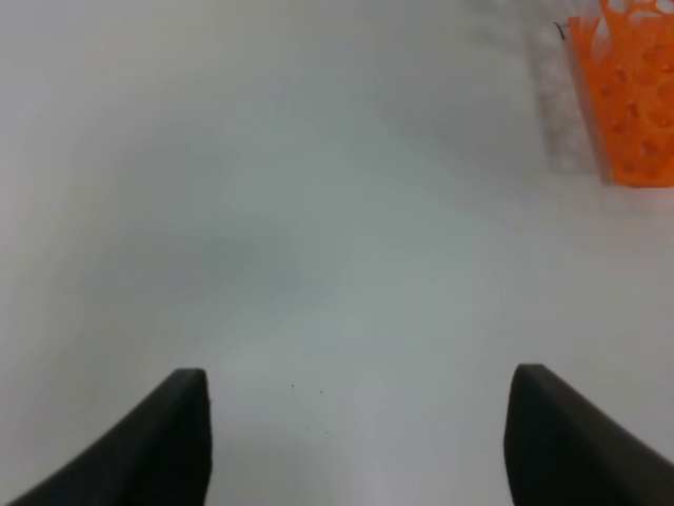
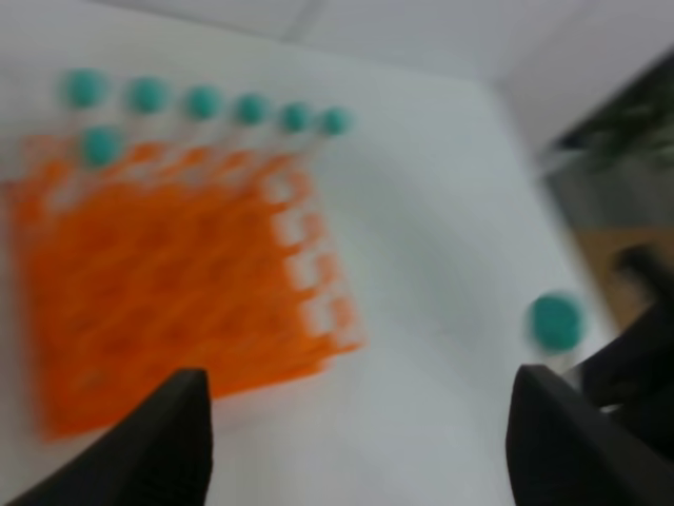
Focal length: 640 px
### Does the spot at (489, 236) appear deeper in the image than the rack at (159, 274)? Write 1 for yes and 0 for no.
1

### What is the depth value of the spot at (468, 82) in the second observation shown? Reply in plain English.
0.886 m, roughly.

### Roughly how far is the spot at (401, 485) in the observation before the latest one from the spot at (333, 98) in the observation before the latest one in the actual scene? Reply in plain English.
Around 0.281 m, point to point.

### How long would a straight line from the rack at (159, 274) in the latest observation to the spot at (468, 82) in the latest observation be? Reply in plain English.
~0.610 m

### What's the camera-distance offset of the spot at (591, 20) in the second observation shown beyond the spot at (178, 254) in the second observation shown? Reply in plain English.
Roughly 0.415 m.

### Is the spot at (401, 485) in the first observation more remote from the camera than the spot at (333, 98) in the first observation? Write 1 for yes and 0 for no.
0

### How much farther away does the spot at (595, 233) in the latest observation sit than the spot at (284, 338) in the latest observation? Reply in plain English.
Estimated 1.782 m.

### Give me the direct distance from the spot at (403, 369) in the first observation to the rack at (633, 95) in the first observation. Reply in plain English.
0.238 m or so.

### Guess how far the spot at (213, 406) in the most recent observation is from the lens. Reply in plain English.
I'd estimate 0.433 m.

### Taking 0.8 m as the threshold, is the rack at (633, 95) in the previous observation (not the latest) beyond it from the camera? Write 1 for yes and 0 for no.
0

